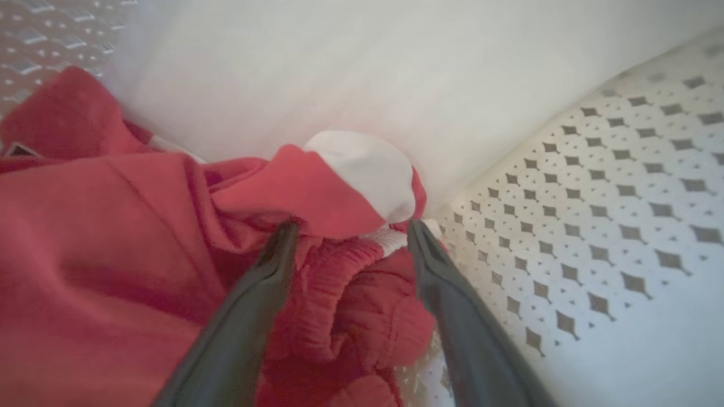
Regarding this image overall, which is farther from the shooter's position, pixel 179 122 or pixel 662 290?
pixel 179 122

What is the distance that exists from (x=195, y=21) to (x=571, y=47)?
16.0 centimetres

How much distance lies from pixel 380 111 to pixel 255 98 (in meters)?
0.058

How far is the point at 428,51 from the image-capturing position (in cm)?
11.6

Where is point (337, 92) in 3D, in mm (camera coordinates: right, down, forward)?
(-10, -46, 125)

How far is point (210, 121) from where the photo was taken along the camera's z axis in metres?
0.130

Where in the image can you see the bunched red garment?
(112, 237)

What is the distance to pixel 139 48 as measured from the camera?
110 mm

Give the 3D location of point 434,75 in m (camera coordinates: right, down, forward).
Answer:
(0.034, -0.054, 0.123)

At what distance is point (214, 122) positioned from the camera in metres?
0.131

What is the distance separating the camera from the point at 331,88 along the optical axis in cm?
12.4

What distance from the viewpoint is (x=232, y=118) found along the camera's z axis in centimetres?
13.0

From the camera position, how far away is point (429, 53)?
0.117m

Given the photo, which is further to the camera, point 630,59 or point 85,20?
point 630,59

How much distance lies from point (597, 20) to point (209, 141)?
180mm

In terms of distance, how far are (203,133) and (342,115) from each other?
6.8cm

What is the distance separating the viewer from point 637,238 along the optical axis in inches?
3.84
